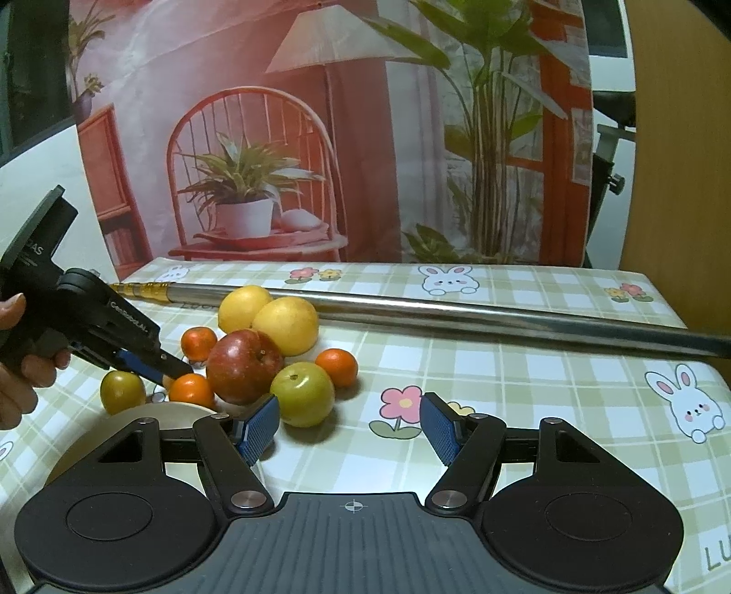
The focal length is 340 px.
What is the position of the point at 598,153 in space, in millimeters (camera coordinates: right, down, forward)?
(634, -424, 624)

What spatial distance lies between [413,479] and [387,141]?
0.559 metres

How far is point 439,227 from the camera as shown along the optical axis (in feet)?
2.071

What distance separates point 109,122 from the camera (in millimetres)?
594

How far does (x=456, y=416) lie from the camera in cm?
10.8

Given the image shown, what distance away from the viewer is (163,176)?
67.0 centimetres

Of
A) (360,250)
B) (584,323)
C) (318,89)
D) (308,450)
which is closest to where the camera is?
(308,450)

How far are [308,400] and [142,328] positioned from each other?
13.1cm

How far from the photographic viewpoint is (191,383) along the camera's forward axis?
255 mm

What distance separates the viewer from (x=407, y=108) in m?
0.516

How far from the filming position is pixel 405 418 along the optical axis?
0.244 m

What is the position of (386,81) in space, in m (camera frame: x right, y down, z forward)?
(0.063, -0.418, 0.493)

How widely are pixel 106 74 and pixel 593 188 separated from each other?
4.211 ft

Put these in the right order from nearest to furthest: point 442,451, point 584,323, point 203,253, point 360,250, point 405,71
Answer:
point 442,451
point 584,323
point 405,71
point 360,250
point 203,253

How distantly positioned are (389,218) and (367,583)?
2.154ft

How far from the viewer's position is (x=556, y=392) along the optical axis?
23.7cm

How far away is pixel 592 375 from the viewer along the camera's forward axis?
0.241 m

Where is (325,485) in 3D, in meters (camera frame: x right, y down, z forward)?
(-0.017, 0.108, 0.204)

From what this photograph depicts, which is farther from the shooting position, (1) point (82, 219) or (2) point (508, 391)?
(1) point (82, 219)

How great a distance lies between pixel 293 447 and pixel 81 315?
180mm

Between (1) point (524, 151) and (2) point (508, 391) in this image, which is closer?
(2) point (508, 391)

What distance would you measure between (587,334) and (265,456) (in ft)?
0.974

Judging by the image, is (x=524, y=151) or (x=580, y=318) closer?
(x=580, y=318)
